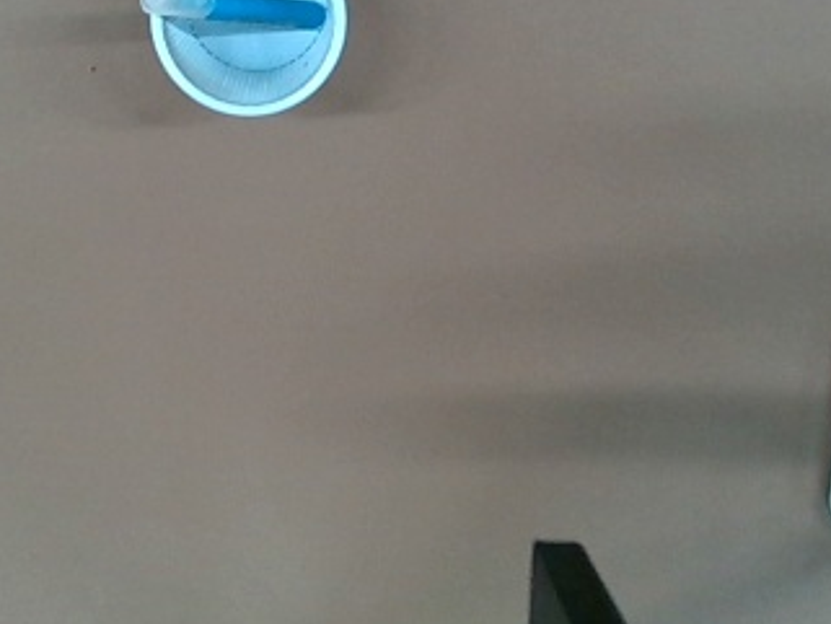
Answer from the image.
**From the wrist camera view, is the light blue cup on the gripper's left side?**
yes

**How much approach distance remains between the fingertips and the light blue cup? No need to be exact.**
409 mm

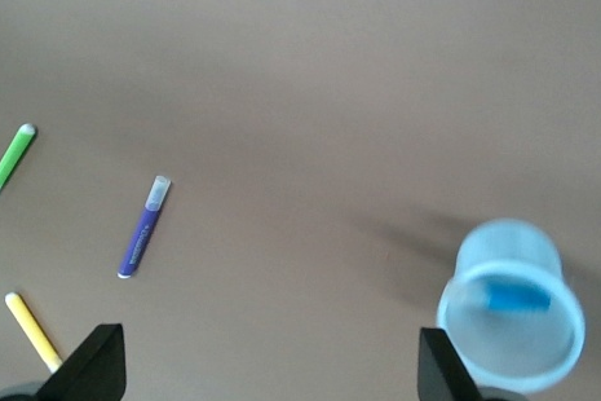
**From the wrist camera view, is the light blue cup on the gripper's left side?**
no

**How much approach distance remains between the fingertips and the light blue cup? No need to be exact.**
234 mm

